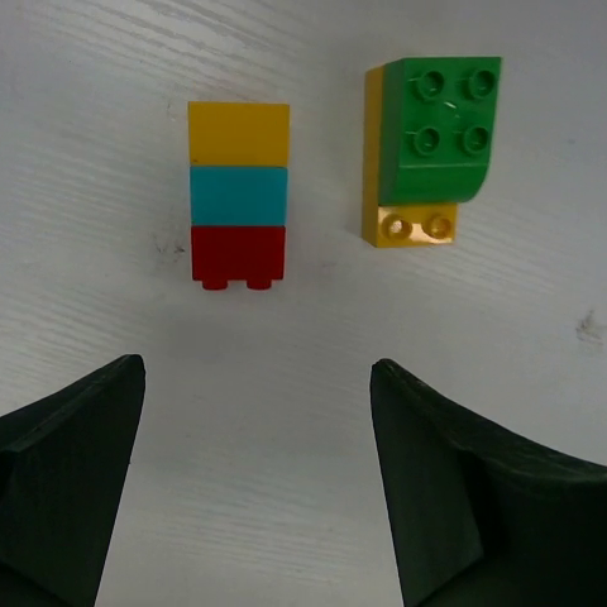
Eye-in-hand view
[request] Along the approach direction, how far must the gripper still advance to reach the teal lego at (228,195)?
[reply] 2 in
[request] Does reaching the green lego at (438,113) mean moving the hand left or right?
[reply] right
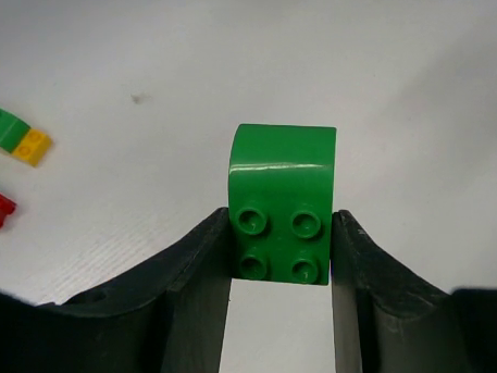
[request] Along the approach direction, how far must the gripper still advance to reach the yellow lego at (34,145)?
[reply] 8 in
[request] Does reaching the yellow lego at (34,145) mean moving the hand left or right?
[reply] left
